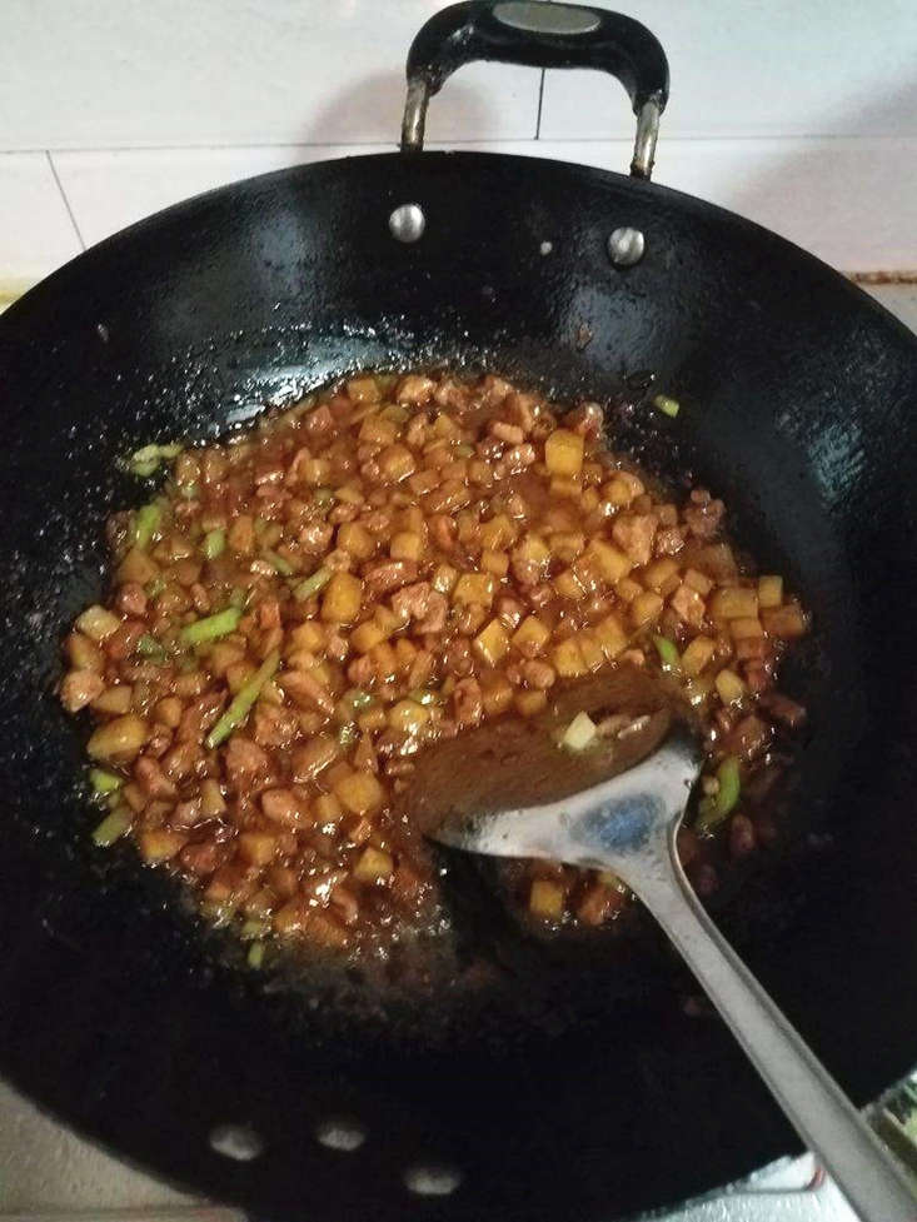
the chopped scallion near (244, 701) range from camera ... 45.9 cm
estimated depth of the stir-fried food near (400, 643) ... 47.3 cm
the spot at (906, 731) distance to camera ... 45.1 cm
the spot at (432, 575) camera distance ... 48.4 cm
